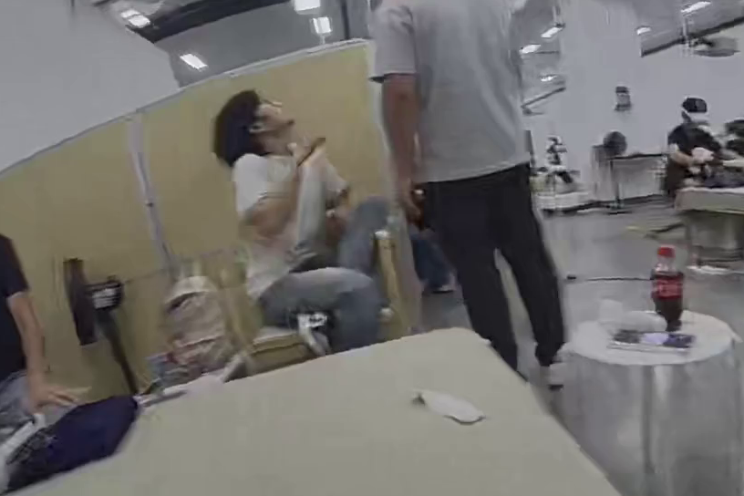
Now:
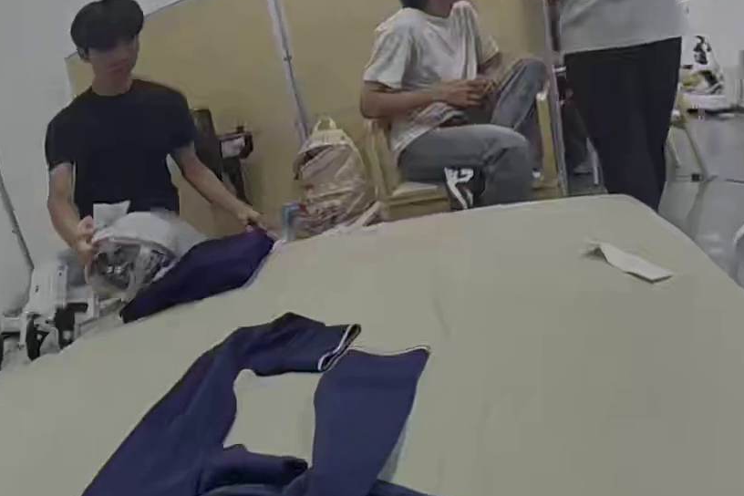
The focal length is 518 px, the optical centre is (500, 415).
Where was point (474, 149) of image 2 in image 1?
[323, 293]
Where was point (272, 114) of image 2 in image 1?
[140, 262]
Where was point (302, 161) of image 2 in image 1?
[169, 311]
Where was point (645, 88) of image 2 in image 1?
[493, 214]
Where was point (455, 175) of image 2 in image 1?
[308, 320]
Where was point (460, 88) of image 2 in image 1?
[314, 228]
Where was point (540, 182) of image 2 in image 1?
[389, 318]
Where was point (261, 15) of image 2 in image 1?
[126, 162]
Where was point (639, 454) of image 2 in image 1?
out of view
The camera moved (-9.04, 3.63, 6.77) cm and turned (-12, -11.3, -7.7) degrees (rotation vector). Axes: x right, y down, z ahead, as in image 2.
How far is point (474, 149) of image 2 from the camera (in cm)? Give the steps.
Same point in image 1: (323, 293)
Lens distortion: too large to triangulate
Depth ≈ 127.7 cm
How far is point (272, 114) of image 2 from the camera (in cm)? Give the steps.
Same point in image 1: (140, 262)
Lens distortion: too large to triangulate
Depth ≈ 169.0 cm
